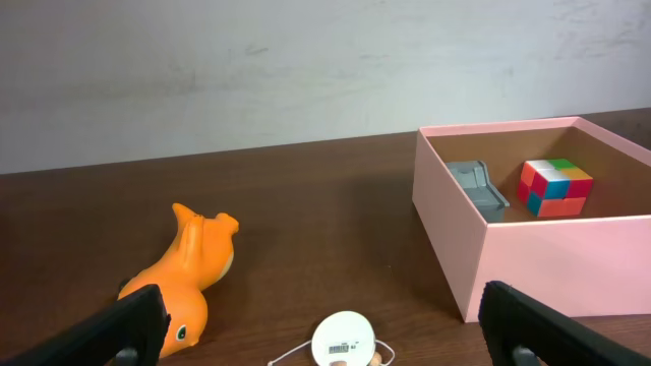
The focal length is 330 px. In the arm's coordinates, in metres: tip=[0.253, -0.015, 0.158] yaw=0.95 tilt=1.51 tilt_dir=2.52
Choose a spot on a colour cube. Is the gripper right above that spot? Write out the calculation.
Colour cube: pixel (554, 187)
Spot straight below the gripper: below the image
Offset right in the image ≈ 0.247 m
Offset up in the image ≈ 0.248 m
Image right, in the arm's axes = (cos(yaw), sin(yaw)) = (cos(0.95), sin(0.95)) = (0.582, 0.813)
Image up, in the arm's axes = (-sin(yaw), cos(yaw)) = (-0.813, 0.582)
Move = offset right × image right + offset up × image up = 0.247 × (0.582, 0.813) + 0.248 × (-0.813, 0.582) = (-0.058, 0.345) m
Goal = tip + move = (0.253, -0.015) + (-0.058, 0.345) = (0.195, 0.330) m
Distance to move = √((-0.058)² + 0.345²) = 0.350 m
Lined up (within 0.02 m)? 0.350 ≥ 0.02, so no
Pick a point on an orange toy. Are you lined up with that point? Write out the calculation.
Orange toy: pixel (193, 264)
Spot straight below the gripper: below the image
Offset right in the image ≈ -0.117 m
Offset up in the image ≈ 0.140 m
Image right, in the arm's axes = (cos(yaw), sin(yaw)) = (cos(0.95), sin(0.95)) = (0.582, 0.813)
Image up, in the arm's axes = (-sin(yaw), cos(yaw)) = (-0.813, 0.582)
Move = offset right × image right + offset up × image up = -0.117 × (0.582, 0.813) + 0.140 × (-0.813, 0.582) = (-0.182, -0.014) m
Goal = tip + move = (0.253, -0.015) + (-0.182, -0.014) = (0.071, -0.029) m
Distance to move = √((-0.182)² + (-0.014)²) = 0.183 m
Lined up (within 0.02 m)? 0.183 ≥ 0.02, so no
